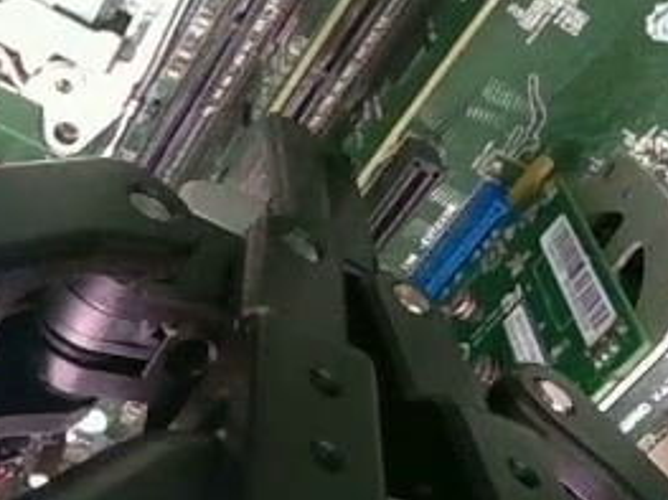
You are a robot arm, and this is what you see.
Comparing pixel column 255, row 163 with pixel column 36, row 92, the object at greater depth is pixel column 36, row 92.
The real-world distance between pixel column 336, row 341 and pixel column 255, row 163 is approximately 2 in.
Of pixel column 445, row 305 and pixel column 186, row 453, the one with the larger depth is pixel column 445, row 305.
Of pixel column 336, row 341 and pixel column 290, row 59, the one nearer the lens is pixel column 336, row 341.
Pixel column 651, row 13 has a depth from the camera of 8 in.
Measured point to point, pixel column 651, row 13 and pixel column 290, row 59 are 3 in apart.
